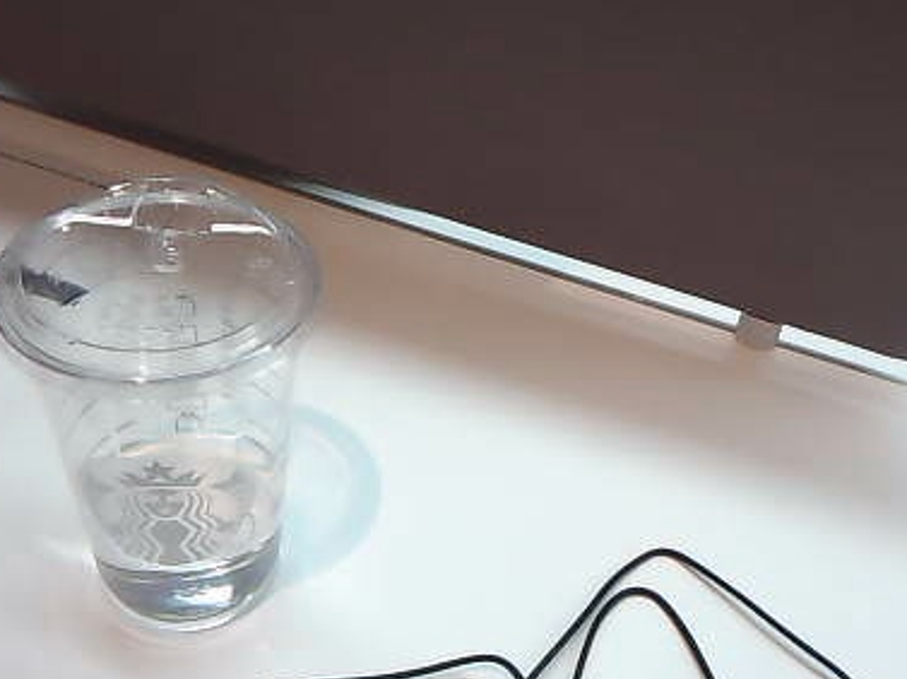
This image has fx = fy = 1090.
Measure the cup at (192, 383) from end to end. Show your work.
True size ~ 15.3 cm
Opposite edges: (108, 189), (273, 566)
Apparent size = sqrt((273 - 108)**2 + (566 - 189)**2) = 412 px
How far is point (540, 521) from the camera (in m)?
0.476
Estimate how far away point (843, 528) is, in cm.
49.8
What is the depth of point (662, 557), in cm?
47.1
